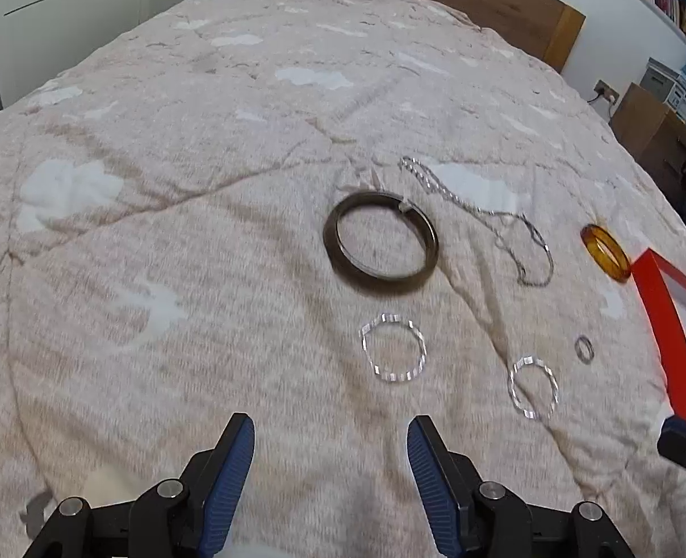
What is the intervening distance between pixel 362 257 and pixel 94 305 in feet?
0.522

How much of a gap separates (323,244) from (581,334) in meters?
0.202

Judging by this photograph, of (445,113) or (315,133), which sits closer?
(315,133)

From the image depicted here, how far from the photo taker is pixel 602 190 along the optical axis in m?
0.458

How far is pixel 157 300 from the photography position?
0.168 m

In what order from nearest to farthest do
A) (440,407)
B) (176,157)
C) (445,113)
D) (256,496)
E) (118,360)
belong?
(256,496)
(118,360)
(440,407)
(176,157)
(445,113)

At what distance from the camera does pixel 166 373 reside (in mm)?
146

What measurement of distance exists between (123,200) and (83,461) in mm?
166

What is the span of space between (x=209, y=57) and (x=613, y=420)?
64.3 cm

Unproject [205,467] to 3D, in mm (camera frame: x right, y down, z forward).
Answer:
(-37, 49, 79)

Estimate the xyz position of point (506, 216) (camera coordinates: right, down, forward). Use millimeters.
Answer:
(140, -58, 277)

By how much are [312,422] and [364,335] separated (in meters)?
0.057

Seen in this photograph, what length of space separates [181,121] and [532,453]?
0.362 m

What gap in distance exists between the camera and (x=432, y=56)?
0.727 m

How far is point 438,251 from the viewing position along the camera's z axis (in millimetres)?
227

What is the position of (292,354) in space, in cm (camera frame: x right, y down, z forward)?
(-2.5, 3.7, 16.9)

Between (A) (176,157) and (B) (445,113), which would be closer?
(A) (176,157)

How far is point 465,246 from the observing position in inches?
9.42

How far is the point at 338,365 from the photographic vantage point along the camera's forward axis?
6.78 inches

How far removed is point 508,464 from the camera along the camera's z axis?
15.3cm

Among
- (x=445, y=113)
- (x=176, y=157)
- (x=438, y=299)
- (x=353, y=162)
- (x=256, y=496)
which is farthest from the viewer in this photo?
(x=445, y=113)

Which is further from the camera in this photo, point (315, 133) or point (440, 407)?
point (315, 133)

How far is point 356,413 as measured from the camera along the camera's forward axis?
15.9cm
